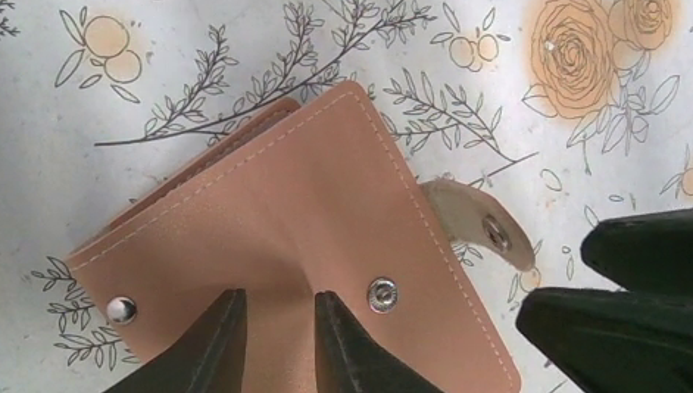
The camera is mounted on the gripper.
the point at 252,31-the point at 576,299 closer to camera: The point at 576,299
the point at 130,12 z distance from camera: 14.8 cm
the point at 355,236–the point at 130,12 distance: 7.7 cm
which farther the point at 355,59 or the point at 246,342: The point at 355,59
